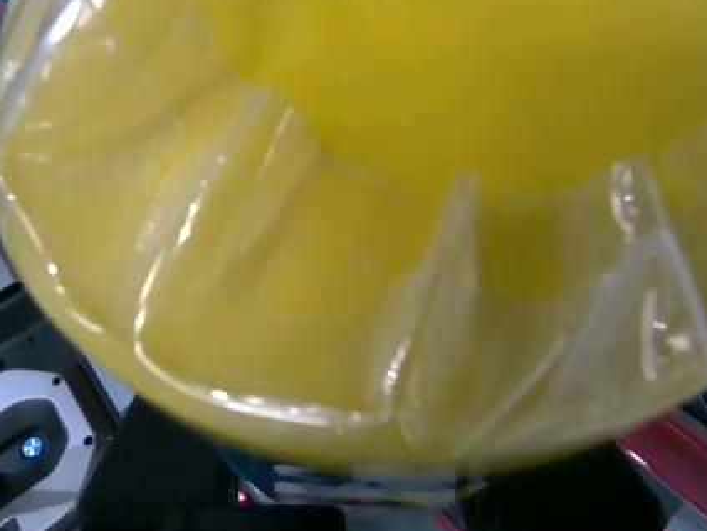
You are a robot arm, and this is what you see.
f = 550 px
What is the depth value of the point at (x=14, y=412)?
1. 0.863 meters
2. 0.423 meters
2
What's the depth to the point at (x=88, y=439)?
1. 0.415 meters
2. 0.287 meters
1
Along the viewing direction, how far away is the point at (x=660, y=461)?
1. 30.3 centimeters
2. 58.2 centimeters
1
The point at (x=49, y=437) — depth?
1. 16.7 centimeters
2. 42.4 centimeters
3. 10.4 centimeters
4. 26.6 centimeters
2
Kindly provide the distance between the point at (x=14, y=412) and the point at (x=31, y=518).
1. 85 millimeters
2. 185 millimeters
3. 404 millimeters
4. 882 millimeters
1
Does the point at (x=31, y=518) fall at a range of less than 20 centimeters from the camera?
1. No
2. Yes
1
